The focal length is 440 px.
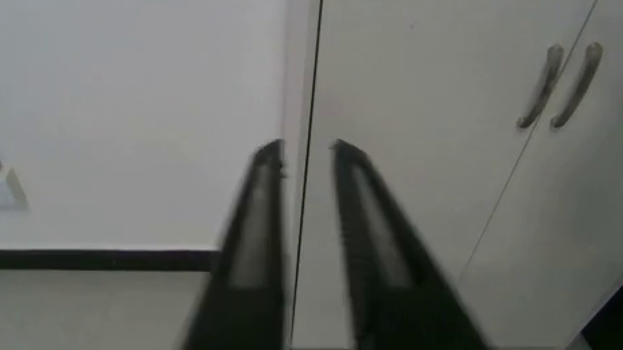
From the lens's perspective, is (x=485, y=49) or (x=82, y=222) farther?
(x=82, y=222)

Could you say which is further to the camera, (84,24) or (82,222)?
(82,222)

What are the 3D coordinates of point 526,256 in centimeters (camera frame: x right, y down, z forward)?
(32.1, 12.3, 68.3)

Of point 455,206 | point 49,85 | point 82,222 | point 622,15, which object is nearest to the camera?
point 622,15

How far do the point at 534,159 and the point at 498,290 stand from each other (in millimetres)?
272

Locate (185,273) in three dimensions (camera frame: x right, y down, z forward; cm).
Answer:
(-30.9, 24.0, 103.1)

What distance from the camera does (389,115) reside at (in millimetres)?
493

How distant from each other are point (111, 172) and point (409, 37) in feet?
2.17

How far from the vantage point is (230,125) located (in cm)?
81.4

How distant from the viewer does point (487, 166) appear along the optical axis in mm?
560

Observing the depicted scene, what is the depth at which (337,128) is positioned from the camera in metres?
0.49

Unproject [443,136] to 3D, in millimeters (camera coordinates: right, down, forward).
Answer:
(151, -44, 521)

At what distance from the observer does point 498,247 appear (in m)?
0.66

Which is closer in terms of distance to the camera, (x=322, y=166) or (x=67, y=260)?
(x=322, y=166)

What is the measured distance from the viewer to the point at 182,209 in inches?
36.54

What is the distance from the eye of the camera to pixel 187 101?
2.538 ft

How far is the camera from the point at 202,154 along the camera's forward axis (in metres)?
0.84

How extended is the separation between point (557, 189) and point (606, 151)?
0.07 m

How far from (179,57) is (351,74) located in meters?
0.39

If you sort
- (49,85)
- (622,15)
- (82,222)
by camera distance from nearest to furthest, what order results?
(622,15)
(49,85)
(82,222)

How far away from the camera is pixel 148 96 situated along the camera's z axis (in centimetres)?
75.7

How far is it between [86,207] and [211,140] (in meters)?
0.33

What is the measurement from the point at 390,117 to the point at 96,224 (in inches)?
28.81
